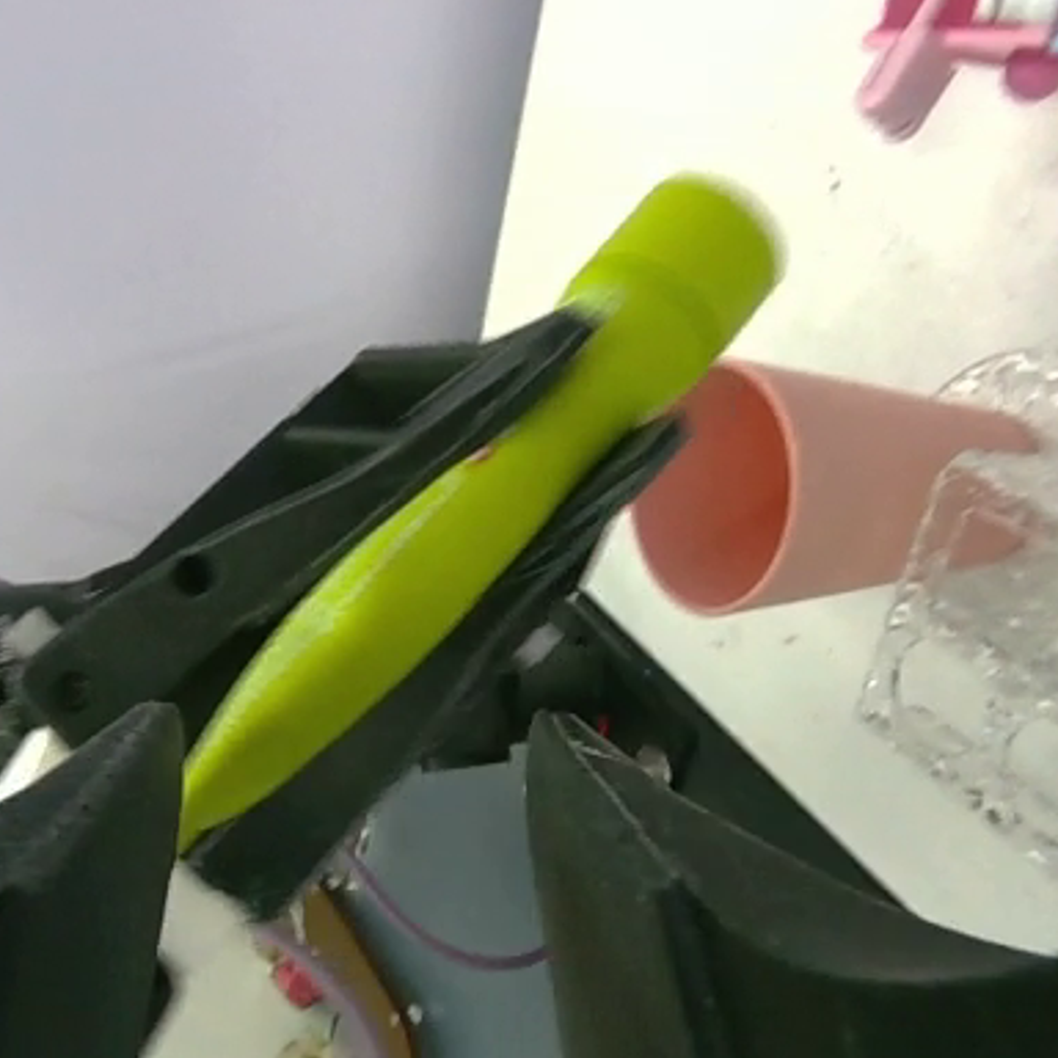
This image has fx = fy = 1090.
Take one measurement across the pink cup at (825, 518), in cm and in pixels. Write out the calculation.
Physical size ≈ 7.4 cm
Endpoints: (811, 597), (851, 380)
Apparent size = √((851 - 811)² + (597 - 380)²) = 221 px
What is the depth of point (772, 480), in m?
0.420
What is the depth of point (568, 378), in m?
0.171
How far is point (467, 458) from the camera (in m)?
0.175
